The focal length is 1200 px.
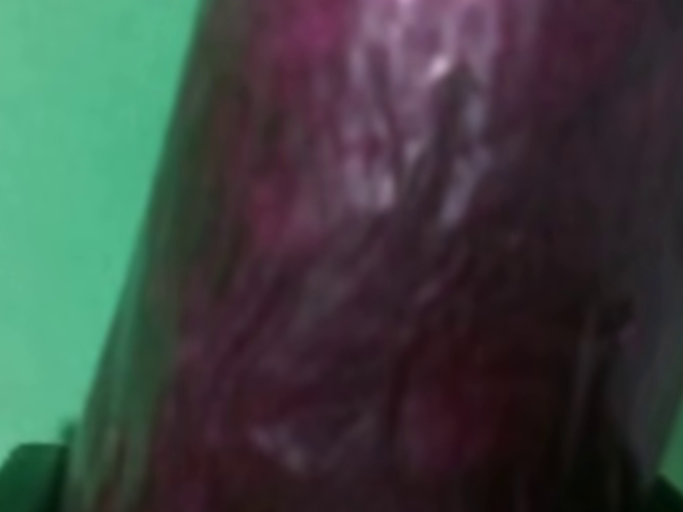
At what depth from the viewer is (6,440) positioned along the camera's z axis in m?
0.137

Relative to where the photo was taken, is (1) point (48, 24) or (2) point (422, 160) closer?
(2) point (422, 160)

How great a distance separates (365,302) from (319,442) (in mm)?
11

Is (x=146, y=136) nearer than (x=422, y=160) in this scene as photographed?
No

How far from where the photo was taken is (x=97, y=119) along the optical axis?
119 mm

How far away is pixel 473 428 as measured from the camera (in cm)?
8.5

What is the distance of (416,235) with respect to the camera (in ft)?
0.265

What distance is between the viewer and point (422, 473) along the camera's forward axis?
0.281 feet

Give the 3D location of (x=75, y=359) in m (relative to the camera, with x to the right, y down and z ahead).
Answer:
(-0.029, 0.011, 0.132)

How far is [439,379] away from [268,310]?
0.50 inches

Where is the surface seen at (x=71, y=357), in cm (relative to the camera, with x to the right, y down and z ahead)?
(-3.0, 1.1, 13.2)

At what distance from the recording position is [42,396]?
0.440 feet

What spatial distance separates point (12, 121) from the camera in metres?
0.118

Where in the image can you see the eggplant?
[475,150]

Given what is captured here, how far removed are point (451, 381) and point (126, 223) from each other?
0.170 feet

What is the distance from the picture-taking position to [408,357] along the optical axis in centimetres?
8.3

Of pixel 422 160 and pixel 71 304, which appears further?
pixel 71 304
